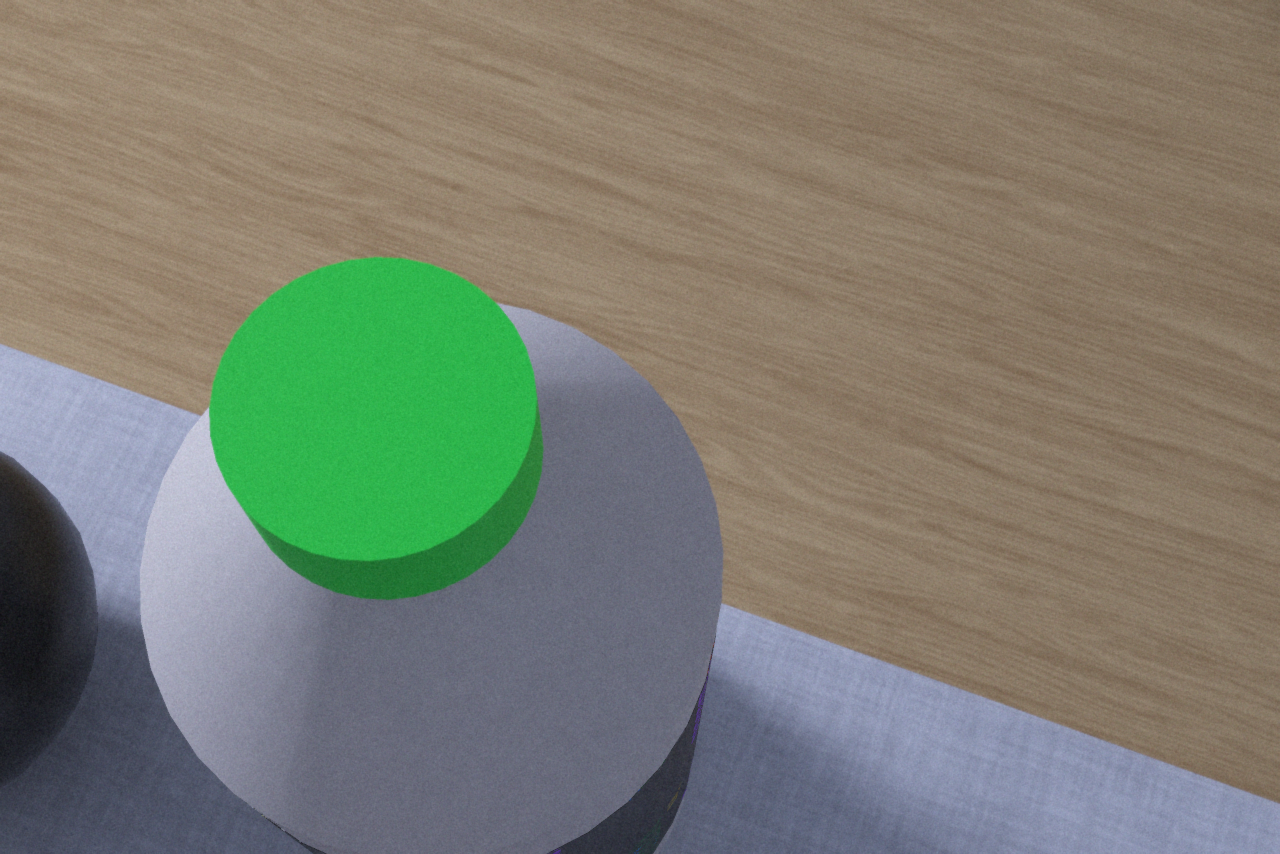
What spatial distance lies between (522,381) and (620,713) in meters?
0.049

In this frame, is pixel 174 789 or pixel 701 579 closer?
pixel 701 579

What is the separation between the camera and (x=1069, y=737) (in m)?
0.313

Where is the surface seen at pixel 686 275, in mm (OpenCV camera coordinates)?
(34, -111, 1259)

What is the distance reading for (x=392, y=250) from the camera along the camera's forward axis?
4.152 ft

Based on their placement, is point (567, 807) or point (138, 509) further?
point (138, 509)

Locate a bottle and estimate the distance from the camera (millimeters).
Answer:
(435, 576), 160 millimeters

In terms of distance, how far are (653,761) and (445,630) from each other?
42mm

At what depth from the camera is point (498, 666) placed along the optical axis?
17.8 centimetres

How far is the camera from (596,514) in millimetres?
183

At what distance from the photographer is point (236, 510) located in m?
0.180

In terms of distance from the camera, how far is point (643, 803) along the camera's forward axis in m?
0.225

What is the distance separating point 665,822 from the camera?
275 millimetres

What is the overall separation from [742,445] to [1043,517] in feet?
0.705

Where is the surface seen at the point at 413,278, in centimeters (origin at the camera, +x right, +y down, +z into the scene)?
(-2.1, -1.4, 16.2)

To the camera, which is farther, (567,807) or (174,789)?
(174,789)

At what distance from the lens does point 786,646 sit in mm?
319

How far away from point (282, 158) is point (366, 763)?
116.0 centimetres
